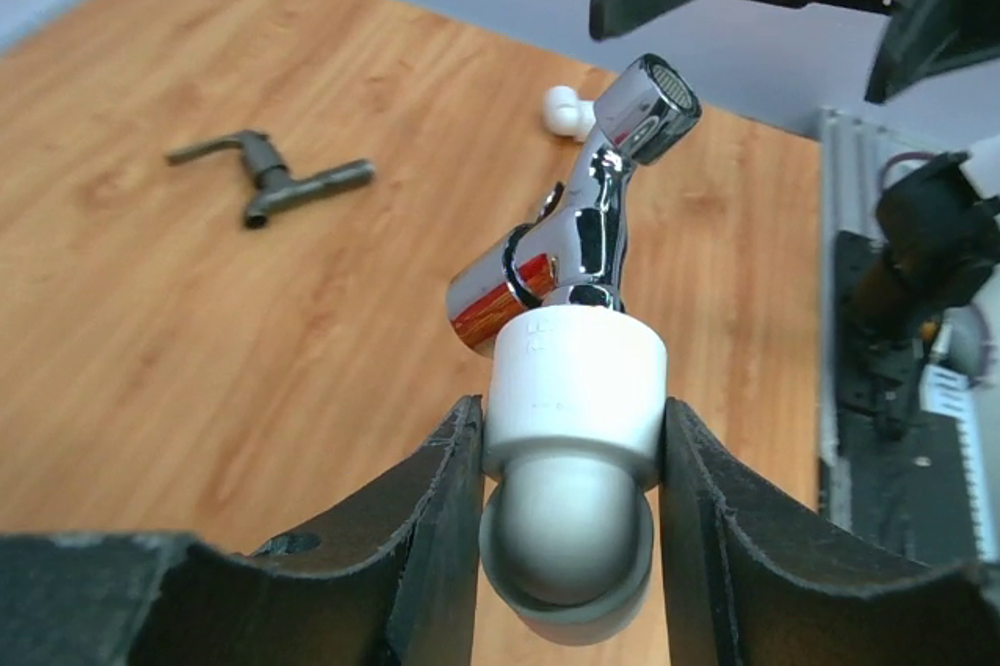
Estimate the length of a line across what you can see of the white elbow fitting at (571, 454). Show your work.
Real span ~ 6.2 cm
Edge pixels: (556, 640), (584, 306)
Span in the image = sqrt((584 - 556)**2 + (640 - 306)**2) = 335 px
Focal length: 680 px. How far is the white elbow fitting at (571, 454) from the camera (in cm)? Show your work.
Depth = focal length * real span / span in the image = 680 * 6.2 / 335 = 12.6 cm
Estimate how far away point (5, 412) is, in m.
0.38
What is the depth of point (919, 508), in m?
0.47
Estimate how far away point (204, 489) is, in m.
0.38
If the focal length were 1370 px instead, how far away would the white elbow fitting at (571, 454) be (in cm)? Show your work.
Depth = focal length * real span / span in the image = 1370 * 6.2 / 335 = 25.4 cm
